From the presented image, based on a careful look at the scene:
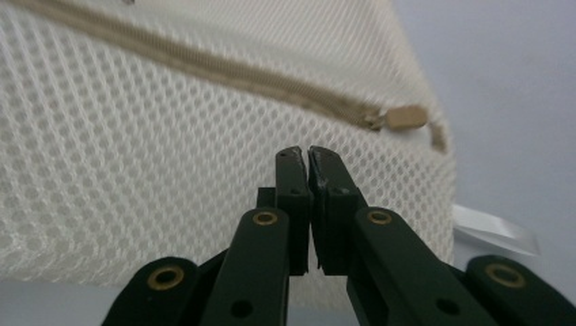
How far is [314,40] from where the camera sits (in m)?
0.18

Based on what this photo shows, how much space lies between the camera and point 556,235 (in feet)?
0.51

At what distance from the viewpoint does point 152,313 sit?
49 mm

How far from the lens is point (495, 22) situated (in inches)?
7.53

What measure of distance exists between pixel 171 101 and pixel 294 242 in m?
0.10

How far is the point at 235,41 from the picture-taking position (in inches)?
6.69

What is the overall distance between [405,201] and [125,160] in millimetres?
134

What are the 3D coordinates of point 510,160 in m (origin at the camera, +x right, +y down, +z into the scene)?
(0.127, -0.001, 0.167)

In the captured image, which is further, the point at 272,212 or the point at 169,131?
the point at 169,131

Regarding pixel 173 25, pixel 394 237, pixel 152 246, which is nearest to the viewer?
pixel 394 237

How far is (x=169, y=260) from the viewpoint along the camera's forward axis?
0.199 ft

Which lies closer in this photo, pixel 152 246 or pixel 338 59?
pixel 152 246

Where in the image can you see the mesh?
(137, 136)

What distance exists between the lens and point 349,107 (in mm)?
162

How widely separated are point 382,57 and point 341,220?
0.477 ft

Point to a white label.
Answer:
[493,231]

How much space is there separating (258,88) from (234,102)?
0.052 ft

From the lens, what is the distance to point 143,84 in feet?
0.48

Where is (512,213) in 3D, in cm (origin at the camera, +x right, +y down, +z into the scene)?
(12.2, 2.8, 15.9)
